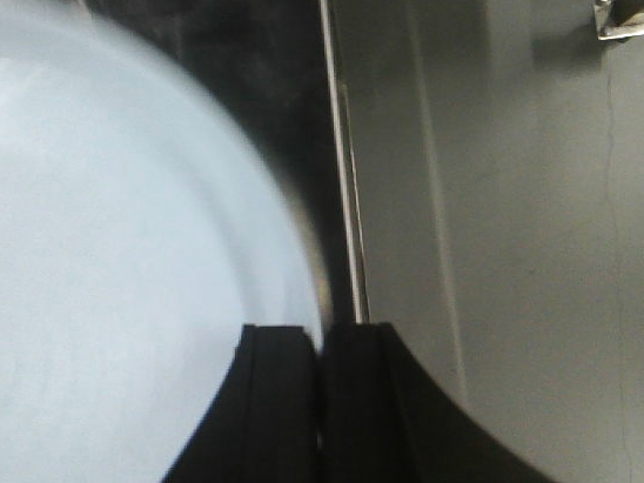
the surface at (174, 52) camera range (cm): 14.4
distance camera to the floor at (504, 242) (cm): 93.1
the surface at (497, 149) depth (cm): 93.1
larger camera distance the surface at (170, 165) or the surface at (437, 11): surface at (437, 11)
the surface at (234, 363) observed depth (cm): 10.4
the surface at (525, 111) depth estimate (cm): 92.6
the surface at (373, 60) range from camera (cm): 94.9
